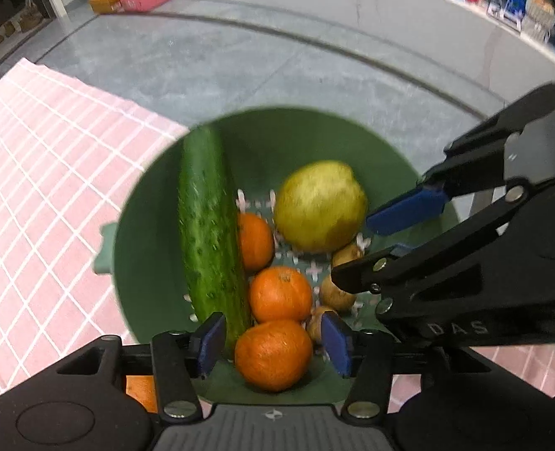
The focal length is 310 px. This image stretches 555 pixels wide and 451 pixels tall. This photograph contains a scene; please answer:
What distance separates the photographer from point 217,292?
0.18 meters

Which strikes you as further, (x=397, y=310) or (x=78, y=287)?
(x=78, y=287)

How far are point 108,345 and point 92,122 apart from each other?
361mm

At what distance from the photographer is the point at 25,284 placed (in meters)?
0.24

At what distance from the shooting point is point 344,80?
3.186 feet

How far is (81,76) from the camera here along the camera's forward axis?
3.641ft

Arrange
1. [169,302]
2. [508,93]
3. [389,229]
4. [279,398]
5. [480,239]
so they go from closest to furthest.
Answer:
[480,239] < [279,398] < [389,229] < [169,302] < [508,93]

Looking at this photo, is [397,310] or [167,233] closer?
[397,310]

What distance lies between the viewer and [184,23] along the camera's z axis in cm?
124.2

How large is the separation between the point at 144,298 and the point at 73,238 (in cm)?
15.6

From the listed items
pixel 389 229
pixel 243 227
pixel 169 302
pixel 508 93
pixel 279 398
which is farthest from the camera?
pixel 508 93

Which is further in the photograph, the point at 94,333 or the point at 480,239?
the point at 94,333

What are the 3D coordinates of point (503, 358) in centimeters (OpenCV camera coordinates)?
(19.9, 11.2, 20.0)

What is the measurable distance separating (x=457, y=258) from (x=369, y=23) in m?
1.37

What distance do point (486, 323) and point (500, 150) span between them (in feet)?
0.27

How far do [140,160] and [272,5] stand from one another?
1.39 m

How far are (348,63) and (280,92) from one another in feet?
1.03

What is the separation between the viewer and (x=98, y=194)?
0.935ft

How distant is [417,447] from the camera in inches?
1.66

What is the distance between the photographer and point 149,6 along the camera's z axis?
137.9cm

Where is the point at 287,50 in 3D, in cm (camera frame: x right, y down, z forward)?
(4.2, -67.4, 106.6)

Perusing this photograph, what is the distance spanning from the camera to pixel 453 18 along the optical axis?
845 mm

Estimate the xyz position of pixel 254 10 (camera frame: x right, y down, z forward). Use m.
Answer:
(-0.104, -1.059, 1.262)
